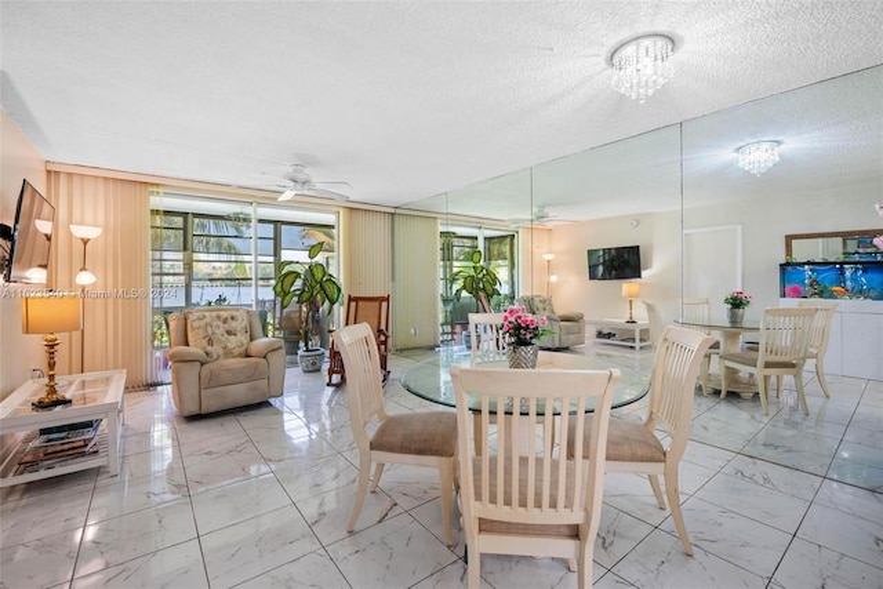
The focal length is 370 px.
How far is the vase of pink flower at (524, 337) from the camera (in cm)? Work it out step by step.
Edges: (520, 306), (520, 368)
Physical size ≈ 34.4 cm
Apparent size = 368 - 306 = 62 px
Distance from the camera = focal length · physical size / apparent size = 370 · 34.4 / 62 = 205.3 cm
